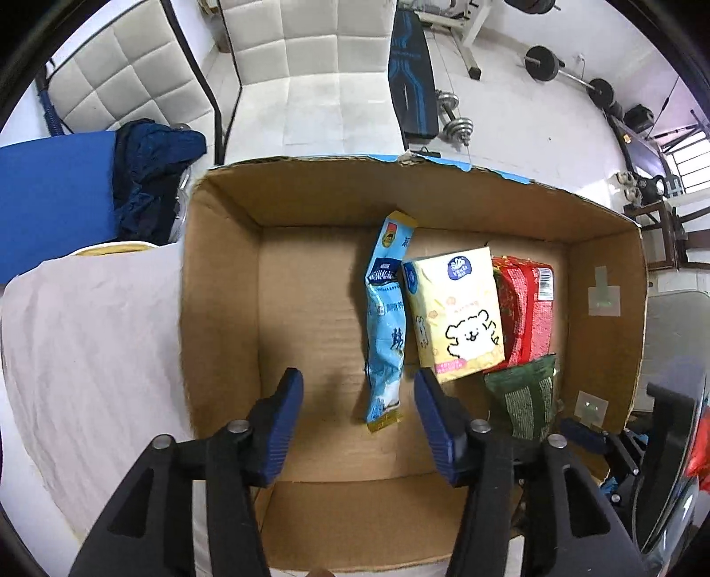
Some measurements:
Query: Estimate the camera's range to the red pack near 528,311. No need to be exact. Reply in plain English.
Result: Along the camera's viewing axis, the red pack near 528,311 is 0.18 m out.
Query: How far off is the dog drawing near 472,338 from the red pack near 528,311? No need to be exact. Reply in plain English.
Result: The dog drawing near 472,338 lies at a distance from the red pack near 528,311 of about 0.06 m.
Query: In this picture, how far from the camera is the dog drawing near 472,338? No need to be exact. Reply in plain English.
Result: Measured from the camera, the dog drawing near 472,338 is 0.17 m away.
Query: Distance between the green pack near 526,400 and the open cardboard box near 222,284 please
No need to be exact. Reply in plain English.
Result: The 3D distance between the green pack near 526,400 and the open cardboard box near 222,284 comes to 0.23 m.
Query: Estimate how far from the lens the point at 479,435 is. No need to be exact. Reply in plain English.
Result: The camera is separated from the point at 479,435 by 0.07 m.
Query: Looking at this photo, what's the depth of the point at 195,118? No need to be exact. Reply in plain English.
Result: Along the camera's viewing axis, the point at 195,118 is 0.56 m out.
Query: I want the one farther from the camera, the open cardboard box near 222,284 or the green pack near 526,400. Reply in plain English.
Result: Of the pair the open cardboard box near 222,284 and the green pack near 526,400, the one farther out is the green pack.
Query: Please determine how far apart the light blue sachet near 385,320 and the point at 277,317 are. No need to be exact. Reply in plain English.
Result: From the light blue sachet near 385,320 to the point at 277,317 it is 0.08 m.
